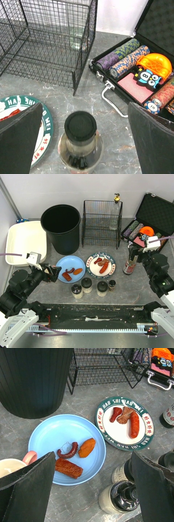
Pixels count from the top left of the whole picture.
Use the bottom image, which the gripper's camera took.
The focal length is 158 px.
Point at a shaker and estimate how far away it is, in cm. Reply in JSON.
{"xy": [120, 496], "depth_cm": 29.7}
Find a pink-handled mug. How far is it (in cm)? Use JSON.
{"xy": [4, 469], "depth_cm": 29.6}
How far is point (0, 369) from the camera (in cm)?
28.5
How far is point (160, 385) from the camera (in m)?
0.659
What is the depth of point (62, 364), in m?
0.330
